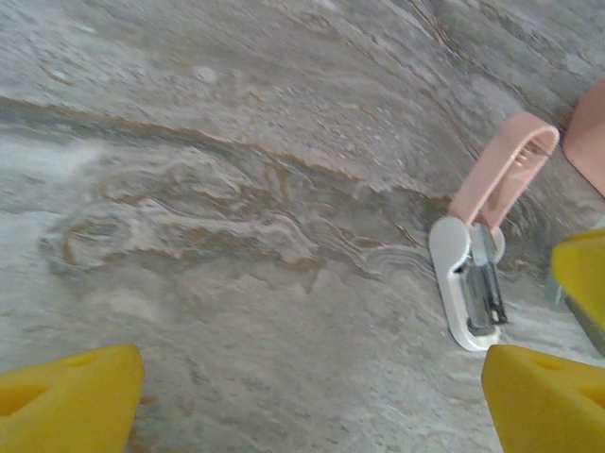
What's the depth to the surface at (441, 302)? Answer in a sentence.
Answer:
The surface at (441, 302) sits about 188 mm away.
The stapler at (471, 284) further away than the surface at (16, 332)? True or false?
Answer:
true
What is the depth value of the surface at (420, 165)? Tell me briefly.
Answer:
About 222 mm.
